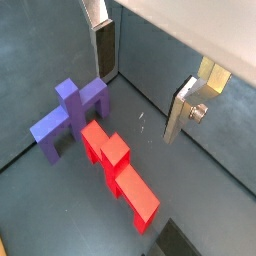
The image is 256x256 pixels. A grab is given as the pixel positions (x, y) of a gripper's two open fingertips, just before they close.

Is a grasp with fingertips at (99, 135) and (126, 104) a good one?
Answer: No

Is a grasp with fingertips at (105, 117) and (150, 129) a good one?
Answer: No

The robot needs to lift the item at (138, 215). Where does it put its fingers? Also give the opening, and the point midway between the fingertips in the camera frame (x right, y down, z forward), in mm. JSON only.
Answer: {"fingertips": [[97, 181], [129, 141]], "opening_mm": 71, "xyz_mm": [-16, 37, 245]}

